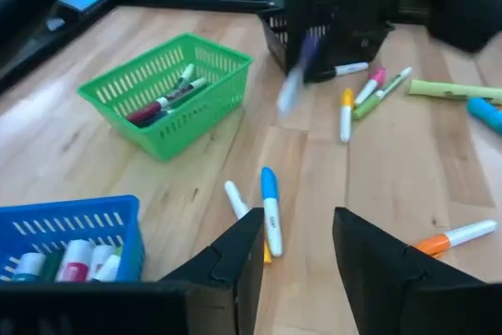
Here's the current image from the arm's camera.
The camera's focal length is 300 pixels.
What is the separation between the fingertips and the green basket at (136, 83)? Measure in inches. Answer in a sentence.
The separation between the fingertips and the green basket at (136, 83) measures 12.2 in.

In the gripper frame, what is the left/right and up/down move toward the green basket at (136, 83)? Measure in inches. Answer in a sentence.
The alignment correction needed for the green basket at (136, 83) in the end effector's frame is 6.6 in left and 1.3 in up.

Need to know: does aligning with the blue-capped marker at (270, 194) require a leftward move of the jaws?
Yep

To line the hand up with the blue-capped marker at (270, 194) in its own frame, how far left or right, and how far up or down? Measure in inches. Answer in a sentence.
Aligning the claw with the blue-capped marker at (270, 194) in the gripper's own frame takes 0.5 in left and 2.2 in down.

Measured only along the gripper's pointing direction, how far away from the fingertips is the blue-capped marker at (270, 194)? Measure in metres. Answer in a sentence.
Depth-wise, along the approach, the blue-capped marker at (270, 194) lies in front of the fingers by 0.149 m.

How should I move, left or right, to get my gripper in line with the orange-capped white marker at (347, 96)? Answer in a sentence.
Measured against the claw, the orange-capped white marker at (347, 96) lies right.

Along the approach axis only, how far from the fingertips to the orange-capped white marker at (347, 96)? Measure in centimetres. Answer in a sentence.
Ignoring sideways offset, the orange-capped white marker at (347, 96) is ahead of the fingertips along the approach axis by 27.1 cm.

